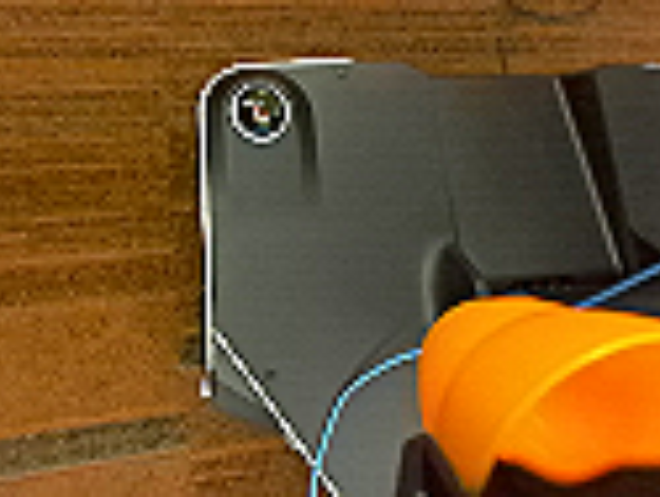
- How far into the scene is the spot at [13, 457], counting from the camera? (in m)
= 0.683
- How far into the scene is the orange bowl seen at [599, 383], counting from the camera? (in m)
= 0.157
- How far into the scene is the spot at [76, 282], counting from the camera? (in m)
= 0.583
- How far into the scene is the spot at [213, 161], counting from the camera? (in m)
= 0.433
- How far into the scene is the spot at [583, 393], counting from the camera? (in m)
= 0.160
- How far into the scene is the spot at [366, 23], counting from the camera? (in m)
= 0.632
